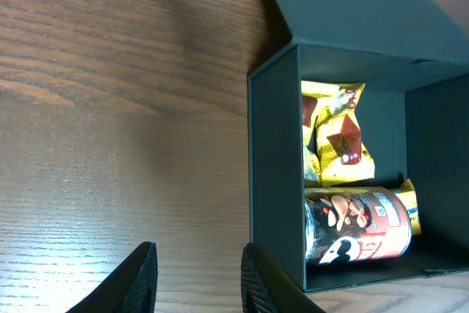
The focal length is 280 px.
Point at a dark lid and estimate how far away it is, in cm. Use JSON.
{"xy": [419, 29], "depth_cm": 25.6}
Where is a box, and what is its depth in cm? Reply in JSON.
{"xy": [391, 43], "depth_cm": 23.2}
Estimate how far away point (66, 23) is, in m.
0.243
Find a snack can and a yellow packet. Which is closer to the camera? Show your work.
Snack can: pixel (358, 226), depth ≈ 21.9 cm
Yellow packet: pixel (405, 192), depth ≈ 28.8 cm
Compare the depths: 21.9 < 28.8
Closer: snack can
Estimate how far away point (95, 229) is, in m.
0.239
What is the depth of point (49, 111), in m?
0.235
